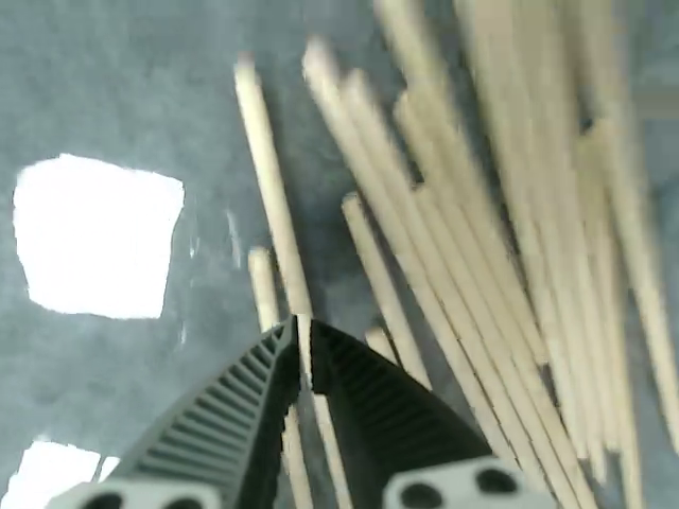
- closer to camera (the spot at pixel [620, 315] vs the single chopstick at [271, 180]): single chopstick at [271, 180]
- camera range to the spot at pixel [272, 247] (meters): 0.135
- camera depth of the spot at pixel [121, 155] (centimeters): 12.3
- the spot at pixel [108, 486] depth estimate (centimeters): 7.2
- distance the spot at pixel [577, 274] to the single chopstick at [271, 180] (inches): 3.7
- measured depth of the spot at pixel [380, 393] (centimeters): 9.8
